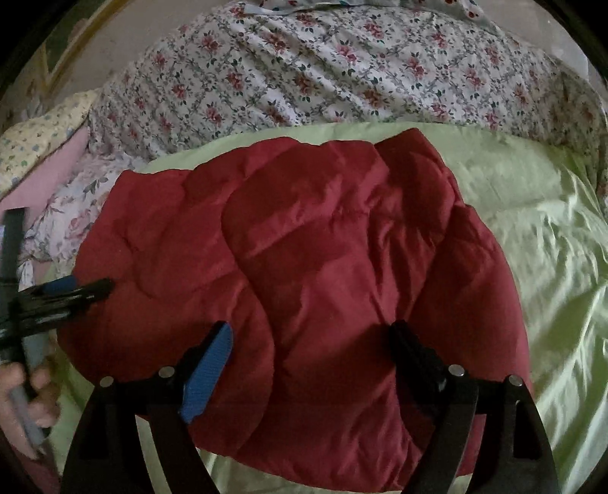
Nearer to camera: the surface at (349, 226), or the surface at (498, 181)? The surface at (349, 226).
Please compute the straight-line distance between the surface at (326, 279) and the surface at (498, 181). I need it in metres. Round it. ~0.36 m.
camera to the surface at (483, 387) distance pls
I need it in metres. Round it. ~0.06 m.
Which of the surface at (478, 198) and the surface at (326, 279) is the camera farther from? The surface at (478, 198).
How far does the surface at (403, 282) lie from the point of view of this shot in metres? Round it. ~0.12 m.
